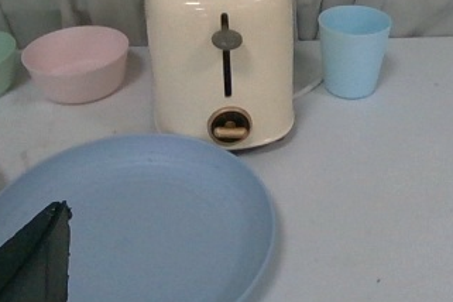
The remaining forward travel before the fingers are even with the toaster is 34.8cm.
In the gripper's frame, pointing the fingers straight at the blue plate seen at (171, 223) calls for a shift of 5.7cm to the left and 26.0cm down.
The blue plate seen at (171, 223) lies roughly 37.1cm from the fingertips.
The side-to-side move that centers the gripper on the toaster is 1.9cm to the left.
